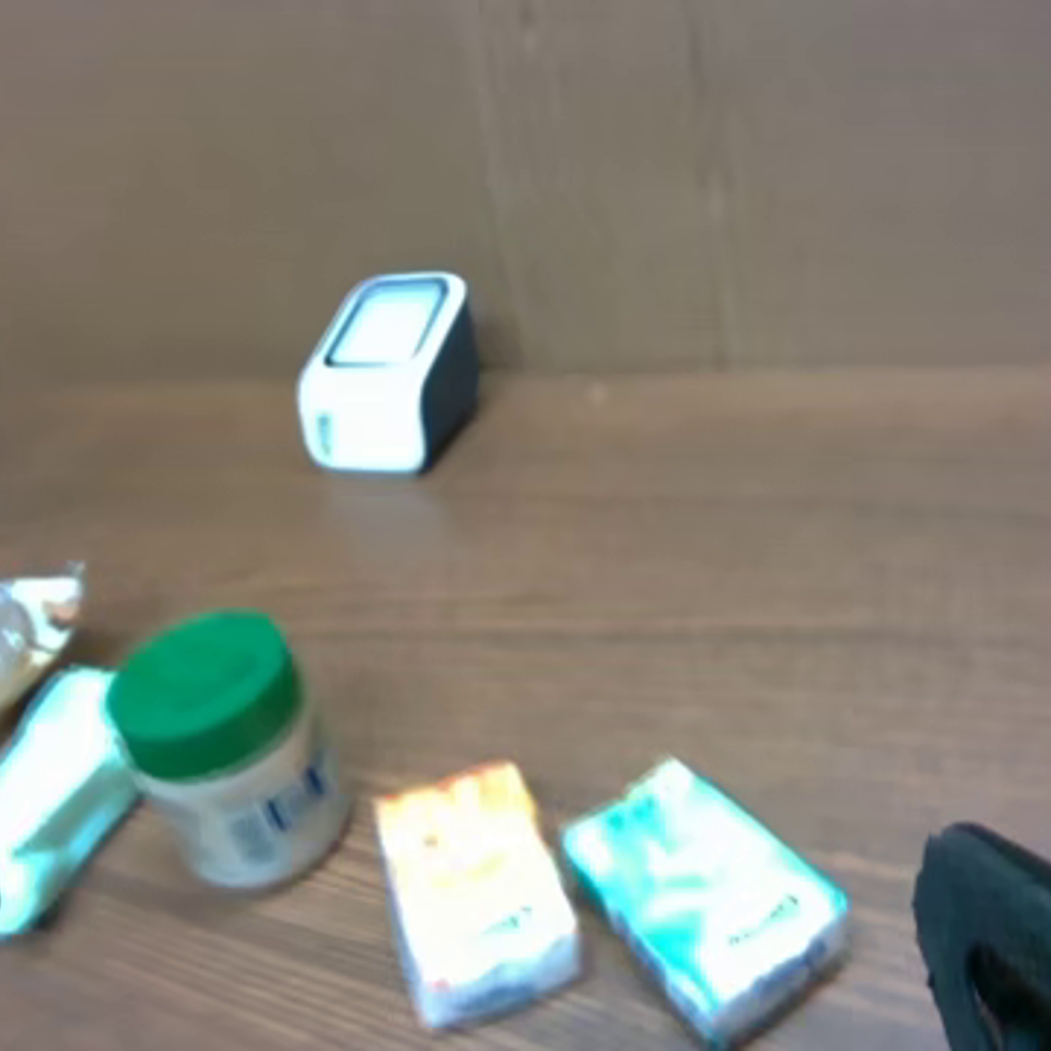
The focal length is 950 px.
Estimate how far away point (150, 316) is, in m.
0.86
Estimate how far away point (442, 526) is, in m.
0.54
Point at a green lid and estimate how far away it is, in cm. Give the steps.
Pixel: (202, 690)
Edge pixels: (123, 737), (290, 654)
Span in pixels = √((290 - 123)² + (737 - 654)²) = 186 px
Real span ≈ 6.0 cm
Depth = focal length · real span / span in pixels = 950 · 6.0 / 186 = 30.6 cm
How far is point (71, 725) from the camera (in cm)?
41.1
